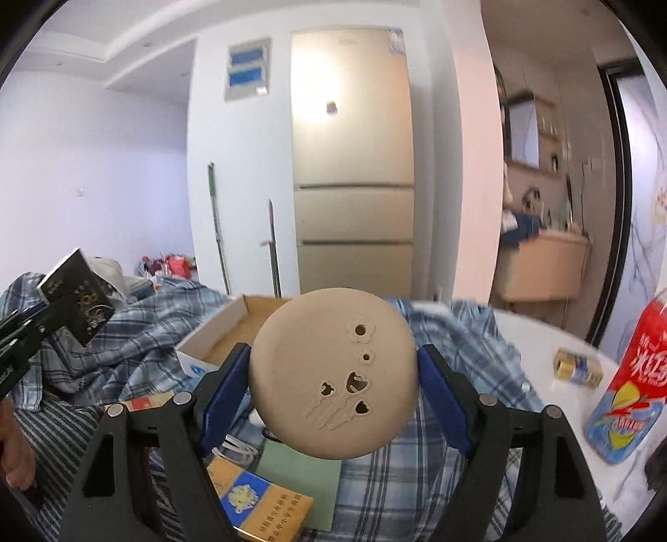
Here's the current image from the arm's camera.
Point (176, 384) is how far from the green card at pixel (300, 483), in centimeters? Return JSON.
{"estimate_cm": 20.3}
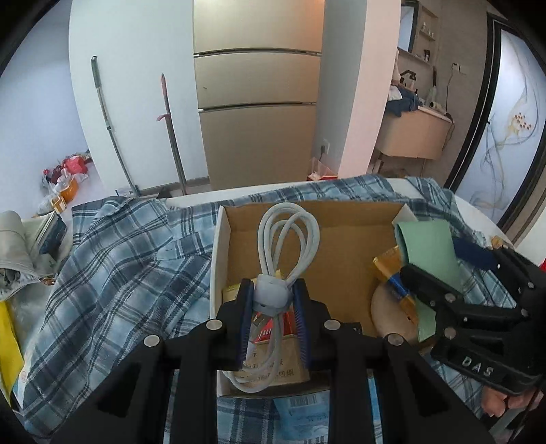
The pale grey-blue strap at pixel (271, 296) is how far from the fridge at pixel (258, 113), in centimeters? Return JSON.
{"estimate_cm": 86.0}
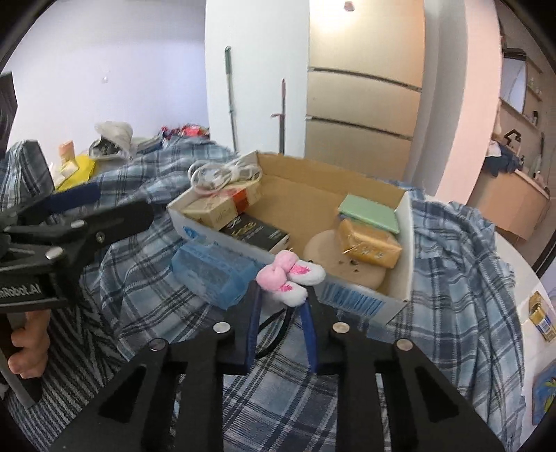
The open cardboard box at pixel (405, 209) is how far from point (412, 206), in centimeters? Return JSON.
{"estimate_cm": 7.3}
